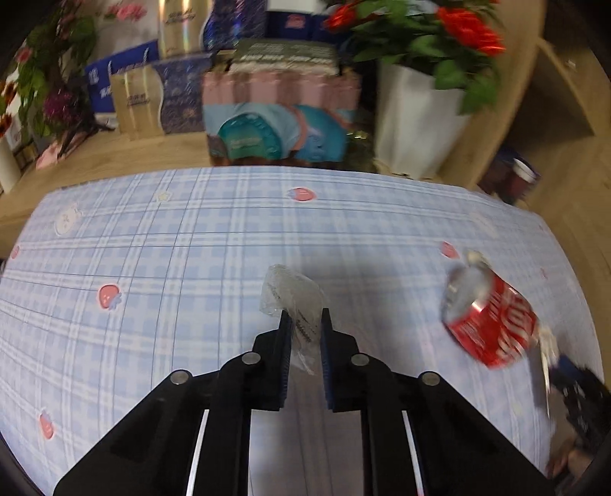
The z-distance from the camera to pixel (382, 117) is 12.7 inches.
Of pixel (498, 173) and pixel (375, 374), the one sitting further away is pixel (498, 173).
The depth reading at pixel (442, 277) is 8.4 inches.
